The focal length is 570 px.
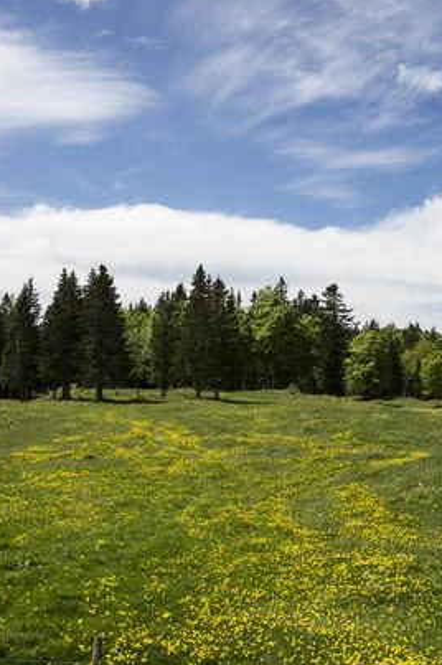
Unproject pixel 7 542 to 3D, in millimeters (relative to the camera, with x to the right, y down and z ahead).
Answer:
(-10222, 10134, 27084)

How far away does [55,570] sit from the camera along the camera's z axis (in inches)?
936

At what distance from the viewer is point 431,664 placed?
15518 mm

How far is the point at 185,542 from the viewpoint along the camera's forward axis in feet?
91.9

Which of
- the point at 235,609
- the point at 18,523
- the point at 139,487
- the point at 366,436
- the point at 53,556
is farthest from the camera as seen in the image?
the point at 366,436

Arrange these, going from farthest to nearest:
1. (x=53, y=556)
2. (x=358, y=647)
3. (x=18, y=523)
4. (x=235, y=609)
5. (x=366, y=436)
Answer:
(x=366, y=436) → (x=18, y=523) → (x=53, y=556) → (x=235, y=609) → (x=358, y=647)

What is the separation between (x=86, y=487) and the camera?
39.6m

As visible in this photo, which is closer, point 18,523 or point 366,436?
point 18,523

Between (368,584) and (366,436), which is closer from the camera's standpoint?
(368,584)

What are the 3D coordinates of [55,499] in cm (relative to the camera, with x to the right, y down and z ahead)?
(-1070, 1090, 3653)

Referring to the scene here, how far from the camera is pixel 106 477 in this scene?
4258 centimetres

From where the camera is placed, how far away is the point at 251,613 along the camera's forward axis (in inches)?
794

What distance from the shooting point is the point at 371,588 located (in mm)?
21744

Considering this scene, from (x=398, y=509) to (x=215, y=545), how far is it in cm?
1171

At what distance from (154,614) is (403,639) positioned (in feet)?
28.3

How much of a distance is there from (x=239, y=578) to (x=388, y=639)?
24.7ft

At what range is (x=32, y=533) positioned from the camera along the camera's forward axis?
28861 millimetres

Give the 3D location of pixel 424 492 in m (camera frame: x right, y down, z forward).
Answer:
(12.51, 9.93, 34.16)

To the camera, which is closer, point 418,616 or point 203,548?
point 418,616

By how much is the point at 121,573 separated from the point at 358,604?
32.3 ft

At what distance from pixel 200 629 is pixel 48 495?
21088 millimetres

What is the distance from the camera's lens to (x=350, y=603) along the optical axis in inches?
816

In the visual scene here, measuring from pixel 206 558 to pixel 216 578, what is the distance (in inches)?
90.9
